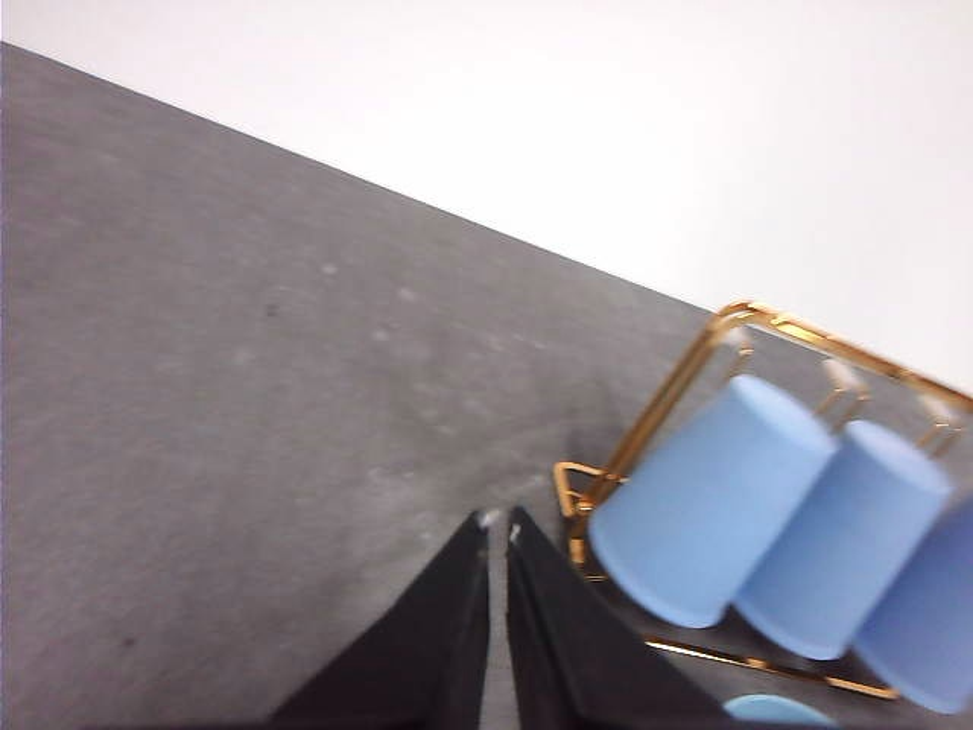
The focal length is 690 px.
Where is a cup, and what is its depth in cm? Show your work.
Pixel: (684, 531)
Opposite edges: (628, 593), (810, 411)
Apparent size = sqrt((810 - 628)^2 + (593 - 411)^2) = 257 px
Physical size: about 13.0 cm
Distance from the camera = focal length * physical size / apparent size = 690 * 13.0 / 257 = 34.9 cm
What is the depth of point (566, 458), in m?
0.493
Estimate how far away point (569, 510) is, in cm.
44.7
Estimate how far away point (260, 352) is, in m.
0.443
